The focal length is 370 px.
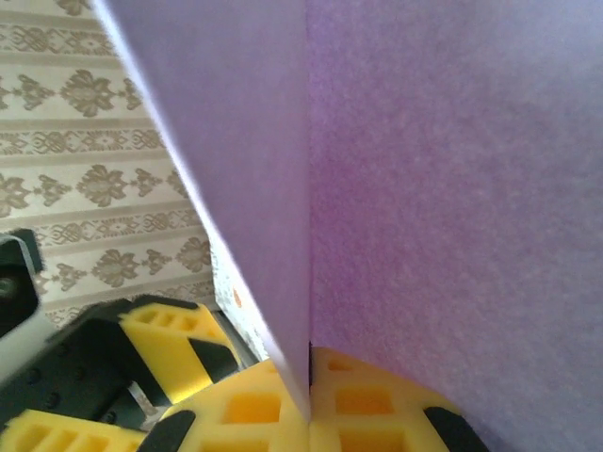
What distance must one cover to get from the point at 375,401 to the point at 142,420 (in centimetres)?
18.5

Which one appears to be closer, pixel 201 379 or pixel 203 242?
pixel 201 379

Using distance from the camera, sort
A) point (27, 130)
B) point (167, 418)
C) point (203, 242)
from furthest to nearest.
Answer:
point (203, 242)
point (27, 130)
point (167, 418)

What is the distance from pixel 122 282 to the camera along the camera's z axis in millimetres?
631

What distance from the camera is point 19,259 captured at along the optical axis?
16.0 cm

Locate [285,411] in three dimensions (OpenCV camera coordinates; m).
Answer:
(-0.003, 0.032, 0.063)

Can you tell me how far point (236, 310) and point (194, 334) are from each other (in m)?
0.40

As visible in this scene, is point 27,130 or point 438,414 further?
point 27,130

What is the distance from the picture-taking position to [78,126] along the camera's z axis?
0.56m

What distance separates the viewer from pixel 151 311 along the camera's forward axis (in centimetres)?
19.2

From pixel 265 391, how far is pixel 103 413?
0.544ft

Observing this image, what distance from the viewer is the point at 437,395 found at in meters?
0.07

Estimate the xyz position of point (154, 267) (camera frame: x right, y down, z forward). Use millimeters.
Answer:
(-268, 75, 653)

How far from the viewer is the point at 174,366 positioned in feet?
0.61

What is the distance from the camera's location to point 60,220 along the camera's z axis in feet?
1.86

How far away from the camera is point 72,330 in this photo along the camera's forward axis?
0.600 ft

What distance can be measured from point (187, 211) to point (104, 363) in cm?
49.0

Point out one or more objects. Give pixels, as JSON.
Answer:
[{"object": "lilac paper", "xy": [452, 188]}]
